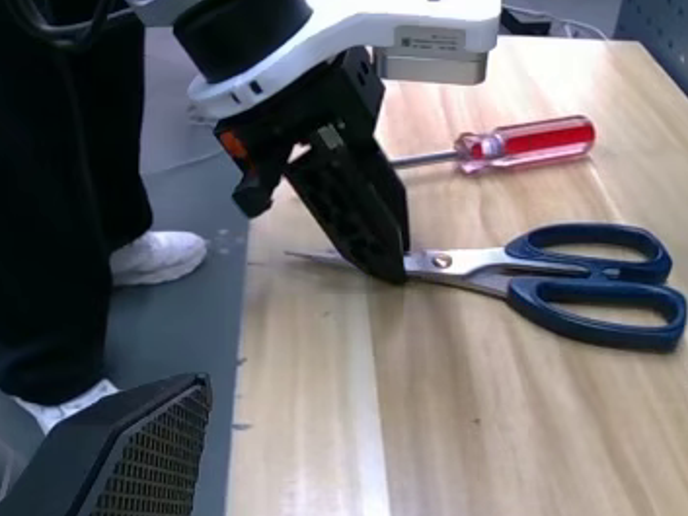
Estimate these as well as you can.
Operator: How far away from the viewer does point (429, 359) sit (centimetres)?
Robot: Looks like 30.3 cm.
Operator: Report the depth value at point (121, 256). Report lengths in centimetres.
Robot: 125.1 cm or so.
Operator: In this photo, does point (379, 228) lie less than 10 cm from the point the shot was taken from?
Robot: no
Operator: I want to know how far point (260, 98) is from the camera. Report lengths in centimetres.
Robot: 30.1 cm.
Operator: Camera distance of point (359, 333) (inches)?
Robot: About 12.3 in from the camera.
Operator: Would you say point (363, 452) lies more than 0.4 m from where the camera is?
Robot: no
